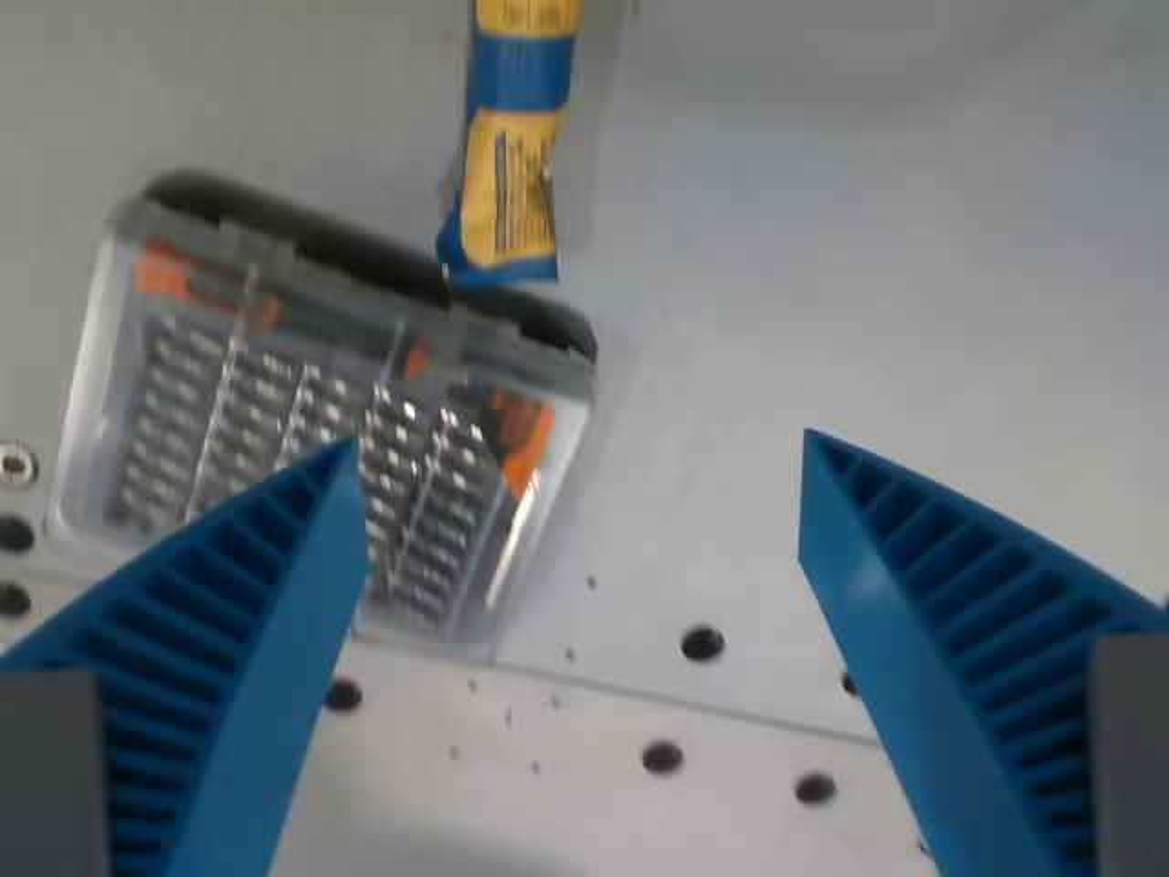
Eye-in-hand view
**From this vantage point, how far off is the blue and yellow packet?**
Its depth is about 35.4cm.

